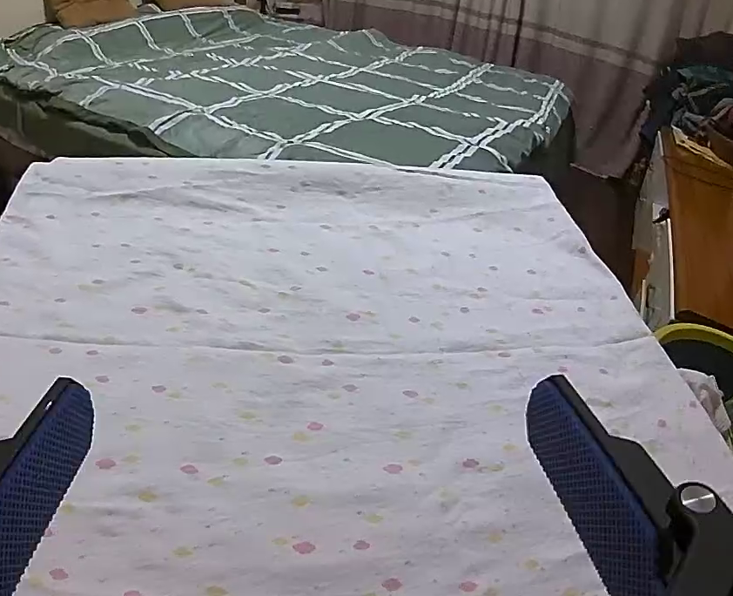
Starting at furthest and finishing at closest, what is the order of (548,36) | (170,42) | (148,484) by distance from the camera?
(548,36), (170,42), (148,484)

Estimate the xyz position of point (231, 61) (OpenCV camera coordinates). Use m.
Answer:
(-0.511, -0.908, 1.871)

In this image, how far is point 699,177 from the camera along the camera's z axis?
1547 mm

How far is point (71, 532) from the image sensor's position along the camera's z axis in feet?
0.791

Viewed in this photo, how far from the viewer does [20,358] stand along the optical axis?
332 millimetres

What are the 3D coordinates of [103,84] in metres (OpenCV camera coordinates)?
(-0.817, -0.658, 1.431)

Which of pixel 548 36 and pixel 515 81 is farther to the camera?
pixel 548 36

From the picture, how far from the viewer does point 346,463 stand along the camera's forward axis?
0.320 m

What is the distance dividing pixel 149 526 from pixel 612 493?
0.254 meters

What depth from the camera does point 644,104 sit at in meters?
2.715

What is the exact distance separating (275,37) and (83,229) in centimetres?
222.3

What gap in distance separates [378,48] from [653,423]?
2.322 metres

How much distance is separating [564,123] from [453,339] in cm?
189.3

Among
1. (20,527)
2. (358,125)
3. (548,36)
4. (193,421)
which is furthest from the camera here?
(548,36)

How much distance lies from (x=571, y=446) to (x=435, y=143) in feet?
4.077

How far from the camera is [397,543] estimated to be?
0.915 feet

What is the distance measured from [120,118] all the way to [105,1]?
4.097ft

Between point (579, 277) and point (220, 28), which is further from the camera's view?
point (220, 28)

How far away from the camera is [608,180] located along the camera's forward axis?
2985mm

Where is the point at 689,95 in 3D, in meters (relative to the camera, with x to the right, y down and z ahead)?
(1.528, -0.868, 2.017)

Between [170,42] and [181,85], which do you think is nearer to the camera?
[181,85]

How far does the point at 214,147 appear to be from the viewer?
3.907 ft

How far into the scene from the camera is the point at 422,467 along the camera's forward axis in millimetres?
325
